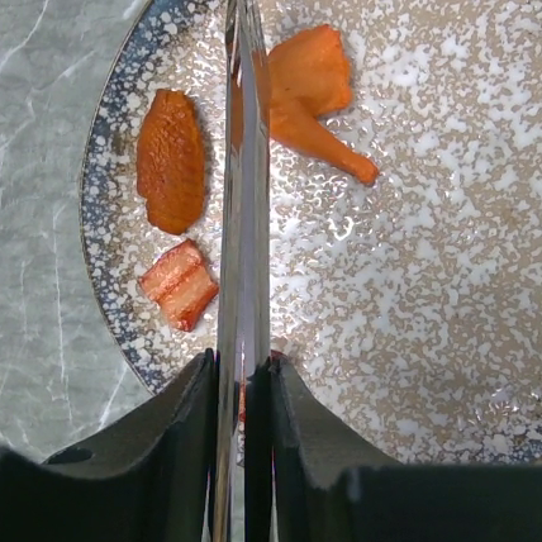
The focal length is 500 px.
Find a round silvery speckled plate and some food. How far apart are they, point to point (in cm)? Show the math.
Round silvery speckled plate: at (470, 304), depth ~ 22.7 cm
Food: at (177, 284), depth ~ 24.2 cm
Difference in the image plane ~ 13.7 cm
Depth difference = 24.2 - 22.7 = 1.5 cm
Total distance = sqrt(difference in the image plane**2 + depth difference**2) = sqrt(13.7**2 + 1.5**2) = 13.8 cm
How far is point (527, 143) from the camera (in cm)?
21.4
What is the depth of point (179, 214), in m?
0.24
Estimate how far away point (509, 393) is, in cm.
22.7
